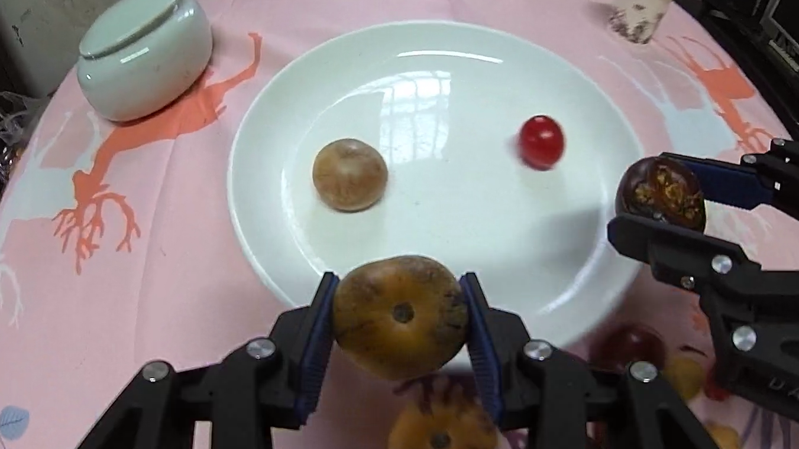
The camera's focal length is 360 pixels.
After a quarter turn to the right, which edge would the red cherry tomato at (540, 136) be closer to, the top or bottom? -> bottom
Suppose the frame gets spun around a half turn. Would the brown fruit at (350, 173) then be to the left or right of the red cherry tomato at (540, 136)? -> right
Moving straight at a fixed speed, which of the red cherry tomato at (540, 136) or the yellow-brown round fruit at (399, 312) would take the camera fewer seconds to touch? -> the yellow-brown round fruit
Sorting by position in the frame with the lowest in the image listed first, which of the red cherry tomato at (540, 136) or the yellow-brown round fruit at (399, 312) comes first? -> the yellow-brown round fruit
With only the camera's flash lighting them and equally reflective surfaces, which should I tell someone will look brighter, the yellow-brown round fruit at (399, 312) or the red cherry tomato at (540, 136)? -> the yellow-brown round fruit
